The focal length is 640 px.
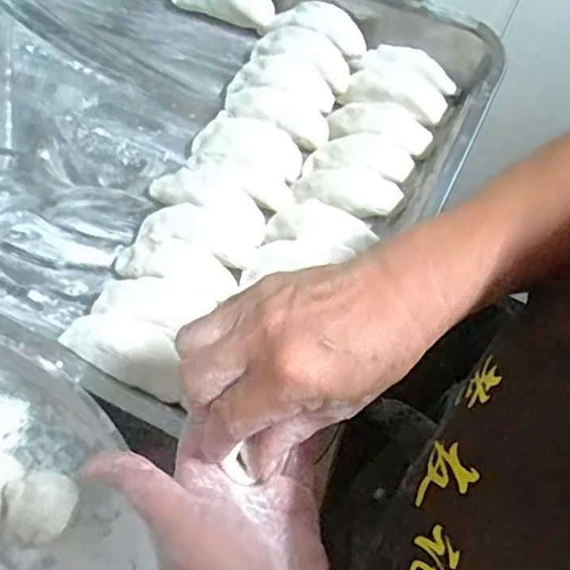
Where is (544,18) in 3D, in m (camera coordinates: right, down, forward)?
(0.540, -0.554, 1.325)

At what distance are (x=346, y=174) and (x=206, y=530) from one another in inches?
11.28

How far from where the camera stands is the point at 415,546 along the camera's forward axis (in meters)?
0.306

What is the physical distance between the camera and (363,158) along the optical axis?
48.4 cm

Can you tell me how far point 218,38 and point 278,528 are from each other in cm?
42.5

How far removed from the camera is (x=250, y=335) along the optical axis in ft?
0.963

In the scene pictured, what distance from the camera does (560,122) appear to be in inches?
57.75

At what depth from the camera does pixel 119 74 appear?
56.0cm

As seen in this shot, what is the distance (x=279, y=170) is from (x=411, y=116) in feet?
0.375

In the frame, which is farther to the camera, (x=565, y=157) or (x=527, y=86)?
(x=527, y=86)

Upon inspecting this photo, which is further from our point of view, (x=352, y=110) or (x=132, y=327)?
(x=352, y=110)

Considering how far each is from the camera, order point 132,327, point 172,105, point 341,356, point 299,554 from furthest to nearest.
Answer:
point 172,105, point 132,327, point 299,554, point 341,356

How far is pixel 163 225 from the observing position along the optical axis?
1.573ft

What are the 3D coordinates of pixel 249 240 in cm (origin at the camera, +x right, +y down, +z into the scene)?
(-2.7, -3.4, 48.0)

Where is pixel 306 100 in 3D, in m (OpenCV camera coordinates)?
(0.017, -0.151, 0.520)

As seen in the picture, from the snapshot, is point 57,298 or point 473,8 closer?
point 57,298

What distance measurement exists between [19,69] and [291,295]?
16.03 inches

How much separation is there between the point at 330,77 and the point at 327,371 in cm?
32.5

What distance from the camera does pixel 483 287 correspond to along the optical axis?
11.90 inches

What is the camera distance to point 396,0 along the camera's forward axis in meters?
0.521

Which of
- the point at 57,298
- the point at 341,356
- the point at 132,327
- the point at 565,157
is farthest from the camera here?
the point at 57,298

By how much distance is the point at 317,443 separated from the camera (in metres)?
0.349

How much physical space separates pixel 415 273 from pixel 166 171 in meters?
0.285
